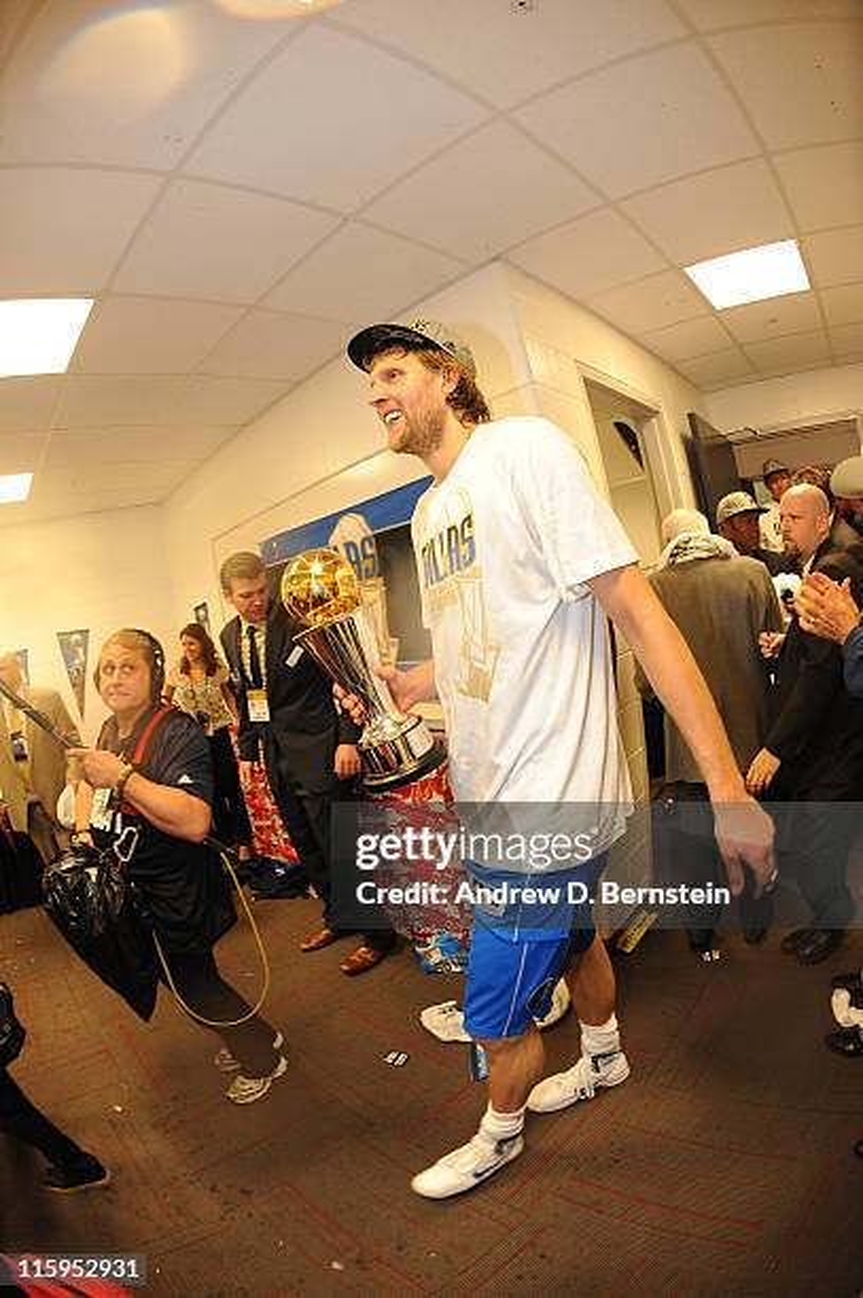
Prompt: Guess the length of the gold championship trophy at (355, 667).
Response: 0.64 metres

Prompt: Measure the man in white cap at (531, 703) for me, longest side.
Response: 1.81 metres

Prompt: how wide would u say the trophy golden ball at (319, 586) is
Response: 0.18 metres

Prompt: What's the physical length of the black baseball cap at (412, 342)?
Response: 0.28 metres

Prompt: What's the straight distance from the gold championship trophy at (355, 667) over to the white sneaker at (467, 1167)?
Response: 1.22 metres

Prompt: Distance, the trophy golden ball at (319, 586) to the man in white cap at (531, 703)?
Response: 0.60 metres

